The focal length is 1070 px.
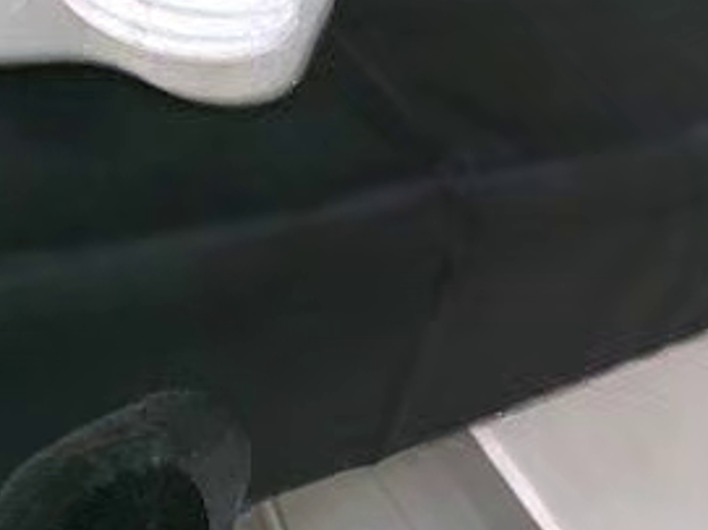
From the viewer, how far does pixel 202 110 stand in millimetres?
279

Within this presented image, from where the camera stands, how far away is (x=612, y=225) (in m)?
0.387

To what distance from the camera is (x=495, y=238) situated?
1.127ft

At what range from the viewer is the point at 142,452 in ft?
0.273

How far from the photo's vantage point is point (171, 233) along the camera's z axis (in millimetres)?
252

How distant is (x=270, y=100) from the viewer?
0.299 metres

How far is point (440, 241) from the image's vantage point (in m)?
0.326

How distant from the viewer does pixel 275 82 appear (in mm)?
293
